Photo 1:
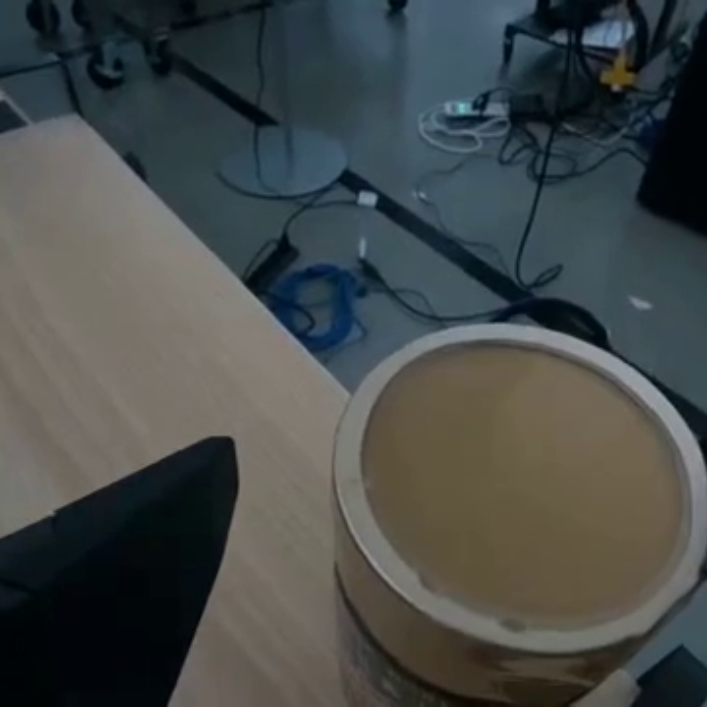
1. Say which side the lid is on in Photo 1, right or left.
Right
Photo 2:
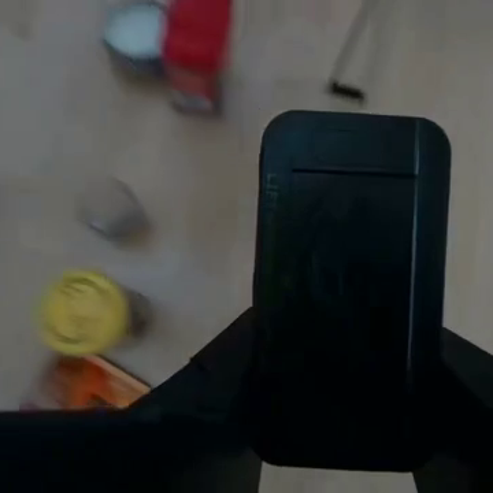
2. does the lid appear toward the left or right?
Left
